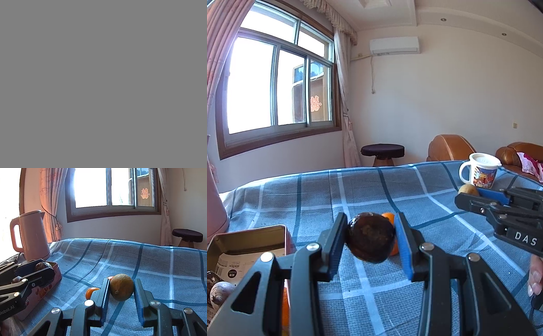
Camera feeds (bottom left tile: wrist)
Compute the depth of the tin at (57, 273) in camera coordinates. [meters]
0.304m

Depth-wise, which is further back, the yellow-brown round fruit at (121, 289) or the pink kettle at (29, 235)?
the pink kettle

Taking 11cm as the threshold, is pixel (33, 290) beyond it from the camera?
yes

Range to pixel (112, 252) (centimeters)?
39.4cm

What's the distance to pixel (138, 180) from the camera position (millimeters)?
1632mm

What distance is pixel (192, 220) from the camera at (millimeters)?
1649mm

